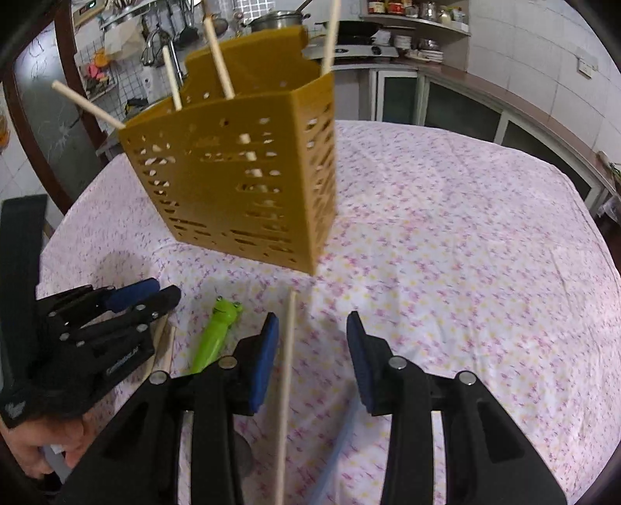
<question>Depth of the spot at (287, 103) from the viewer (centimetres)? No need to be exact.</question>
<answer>Somewhere near 9 centimetres.</answer>
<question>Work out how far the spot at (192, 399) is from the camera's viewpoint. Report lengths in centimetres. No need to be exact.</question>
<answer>The camera is 6 centimetres from the spot at (192, 399).</answer>
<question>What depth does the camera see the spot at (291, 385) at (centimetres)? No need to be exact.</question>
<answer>I'd estimate 14 centimetres.</answer>
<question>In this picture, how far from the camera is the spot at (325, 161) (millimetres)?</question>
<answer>It's 151 millimetres away.</answer>
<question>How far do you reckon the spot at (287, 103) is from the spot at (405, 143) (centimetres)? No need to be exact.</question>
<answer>It comes to 27 centimetres.</answer>
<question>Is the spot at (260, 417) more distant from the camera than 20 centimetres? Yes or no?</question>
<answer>no</answer>
